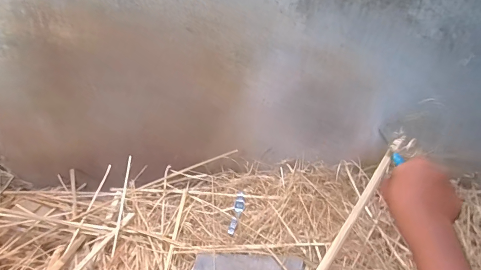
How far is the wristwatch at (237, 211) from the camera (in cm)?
95.6
